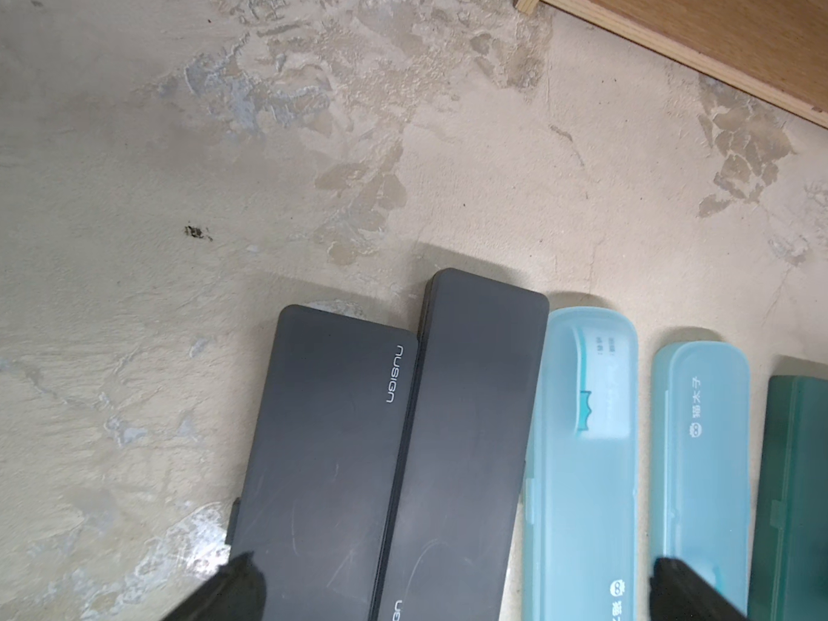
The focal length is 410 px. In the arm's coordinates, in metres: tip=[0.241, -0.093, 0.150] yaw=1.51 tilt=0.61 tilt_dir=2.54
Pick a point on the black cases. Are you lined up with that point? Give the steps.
Black cases: pixel (326, 467)
Going straight down, the gripper lands at: (383, 468)
Gap right in the picture ≈ -0.027 m
Gap up in the picture ≈ 0.002 m
Picture right, in the arm's axes = (cos(yaw), sin(yaw)) = (cos(1.51), sin(1.51)) = (0.061, 0.998)
Picture up, in the arm's axes = (-sin(yaw), cos(yaw)) = (-0.998, 0.061)
Move = gap right · picture right + gap up · picture up = -0.027 · (0.061, 0.998) + 0.002 · (-0.998, 0.061) = (-0.004, -0.027) m
Target = tip + move = (0.241, -0.093) + (-0.004, -0.027) = (0.237, -0.120) m
Length of the move = √((-0.004)² + (-0.027)²) = 0.027 m
Lined up (within 0.02 m)? 0.027 ≥ 0.02, so no
